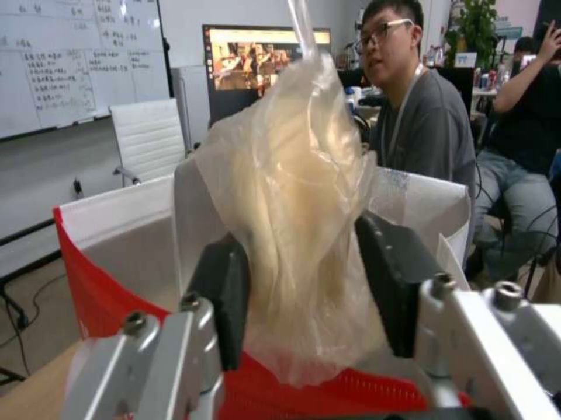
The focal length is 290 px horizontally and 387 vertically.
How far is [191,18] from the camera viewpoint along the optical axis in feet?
8.455

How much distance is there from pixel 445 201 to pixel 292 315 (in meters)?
0.207

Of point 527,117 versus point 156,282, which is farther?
point 527,117

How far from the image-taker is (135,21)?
217.7cm

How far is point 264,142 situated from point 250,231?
2.5 cm

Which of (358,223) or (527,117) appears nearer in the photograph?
(358,223)

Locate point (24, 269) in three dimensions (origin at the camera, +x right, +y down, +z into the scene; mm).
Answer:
(-1936, 325, 2127)

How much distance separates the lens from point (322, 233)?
10.6 cm

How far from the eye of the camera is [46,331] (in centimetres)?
170.3

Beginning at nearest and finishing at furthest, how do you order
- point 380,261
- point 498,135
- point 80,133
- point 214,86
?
point 380,261 < point 214,86 < point 498,135 < point 80,133

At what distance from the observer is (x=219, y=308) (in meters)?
0.082

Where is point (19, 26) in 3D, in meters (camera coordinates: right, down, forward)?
(-1.571, -0.842, 1.697)

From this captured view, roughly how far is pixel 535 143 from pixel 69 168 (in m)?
3.106

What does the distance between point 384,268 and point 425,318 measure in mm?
18

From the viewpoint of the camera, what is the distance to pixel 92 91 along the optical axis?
205.0 cm

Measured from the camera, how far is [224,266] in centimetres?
9.3

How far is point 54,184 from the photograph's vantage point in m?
2.172

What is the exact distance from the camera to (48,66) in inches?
72.04

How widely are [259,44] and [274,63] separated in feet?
0.303

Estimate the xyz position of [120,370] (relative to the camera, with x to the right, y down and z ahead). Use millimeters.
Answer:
(-38, 28, 67)

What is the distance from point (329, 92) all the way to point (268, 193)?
1.52 inches

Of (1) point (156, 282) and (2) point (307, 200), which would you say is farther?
(1) point (156, 282)

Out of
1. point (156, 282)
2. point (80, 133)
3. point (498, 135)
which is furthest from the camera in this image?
point (80, 133)
